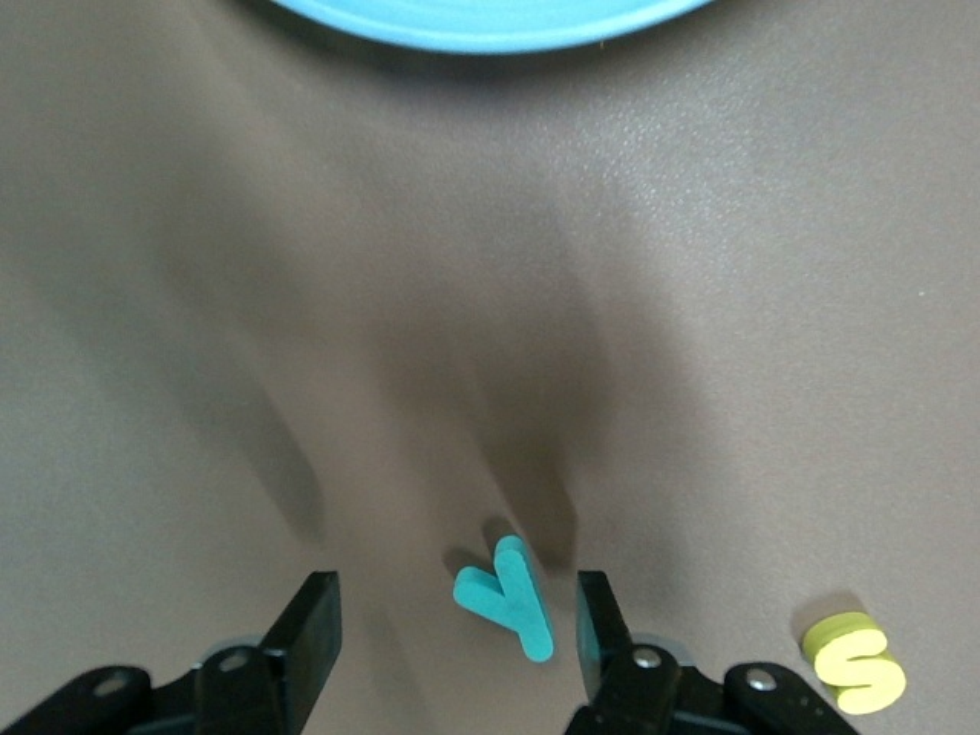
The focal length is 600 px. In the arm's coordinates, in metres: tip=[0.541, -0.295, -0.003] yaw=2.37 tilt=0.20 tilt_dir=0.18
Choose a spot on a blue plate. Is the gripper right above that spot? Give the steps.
Blue plate: at (464, 26)
Where the gripper would land: (457, 598)
Offset right in the picture ≈ 0.010 m
Offset up in the picture ≈ 0.137 m
Picture right, in the arm's axes = (cos(yaw), sin(yaw)) = (cos(2.37), sin(2.37)) = (-0.717, 0.697)
Picture up, in the arm's axes = (-sin(yaw), cos(yaw)) = (-0.697, -0.717)
Move = offset right * picture right + offset up * picture up = 0.010 * (-0.717, 0.697) + 0.137 * (-0.697, -0.717) = (-0.103, -0.091) m
Goal = tip + move = (0.541, -0.295) + (-0.103, -0.091) = (0.438, -0.386) m
Length of the move = sqrt((-0.103)^2 + (-0.091)^2) = 0.137 m
Lined up (within 0.02 m)? 0.137 >= 0.02, so no
